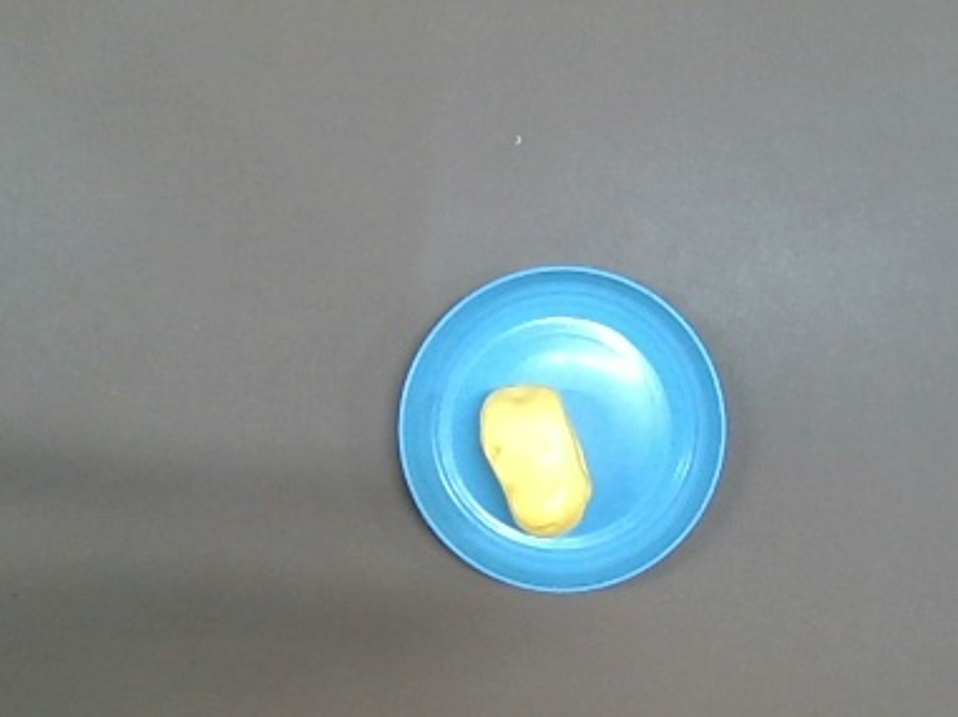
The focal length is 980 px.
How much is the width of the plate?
19.5 centimeters

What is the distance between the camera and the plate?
59.1 centimeters

